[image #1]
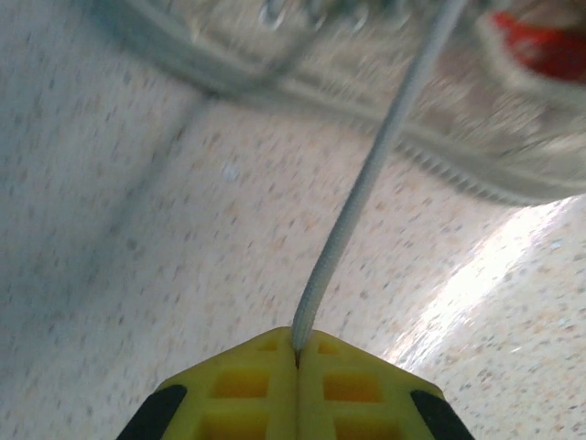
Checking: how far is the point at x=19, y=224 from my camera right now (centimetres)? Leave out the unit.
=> 18.6
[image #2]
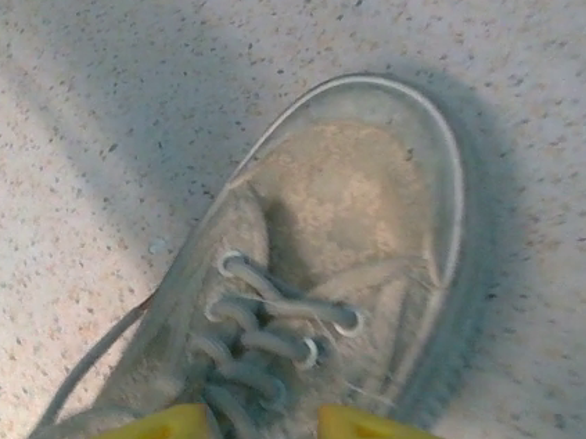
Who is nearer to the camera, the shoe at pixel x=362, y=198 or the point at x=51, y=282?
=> shoe at pixel x=362, y=198
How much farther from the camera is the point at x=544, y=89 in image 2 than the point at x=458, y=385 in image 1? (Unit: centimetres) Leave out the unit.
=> 3.7
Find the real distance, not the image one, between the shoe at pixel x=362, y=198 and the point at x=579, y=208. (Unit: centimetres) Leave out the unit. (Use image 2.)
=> 8.6
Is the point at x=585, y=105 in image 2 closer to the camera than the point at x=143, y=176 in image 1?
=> No.
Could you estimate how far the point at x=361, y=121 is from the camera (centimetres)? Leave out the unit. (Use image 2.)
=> 18.1
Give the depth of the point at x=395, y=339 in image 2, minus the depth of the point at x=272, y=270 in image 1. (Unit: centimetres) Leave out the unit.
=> -3.1
